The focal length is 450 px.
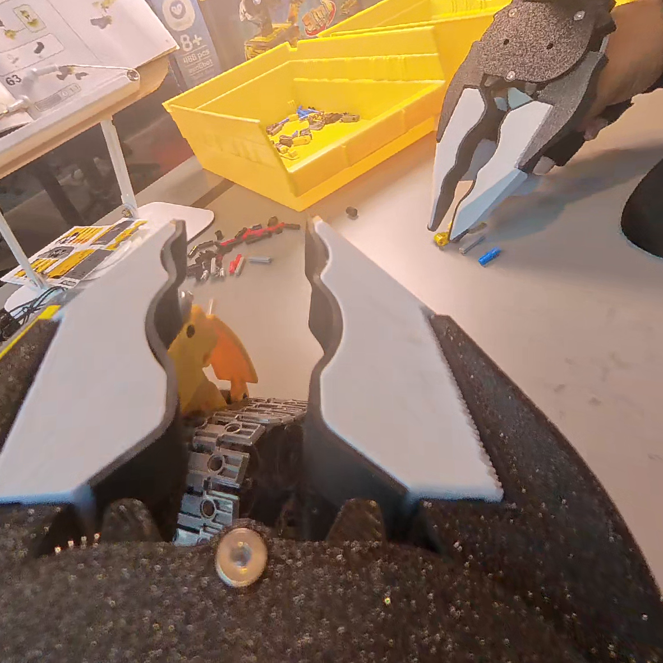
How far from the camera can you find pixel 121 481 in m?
0.06

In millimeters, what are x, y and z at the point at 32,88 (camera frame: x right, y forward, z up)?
(-263, 330, 212)

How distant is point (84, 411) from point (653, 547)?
205 mm

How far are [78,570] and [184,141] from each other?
69.7 cm

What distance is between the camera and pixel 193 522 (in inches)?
6.21

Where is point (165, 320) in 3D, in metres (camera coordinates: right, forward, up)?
(-0.037, 0.095, 0.003)

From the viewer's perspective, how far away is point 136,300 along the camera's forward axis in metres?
0.09

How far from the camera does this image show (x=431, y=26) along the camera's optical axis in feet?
1.45

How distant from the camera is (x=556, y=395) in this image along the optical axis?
0.24m

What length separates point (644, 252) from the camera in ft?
0.98

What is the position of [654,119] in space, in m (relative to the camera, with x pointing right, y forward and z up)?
(0.254, 0.399, 0.177)

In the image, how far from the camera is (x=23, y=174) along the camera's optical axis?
2.86 meters

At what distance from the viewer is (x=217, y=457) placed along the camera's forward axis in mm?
163

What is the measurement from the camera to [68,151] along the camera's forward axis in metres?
1.81
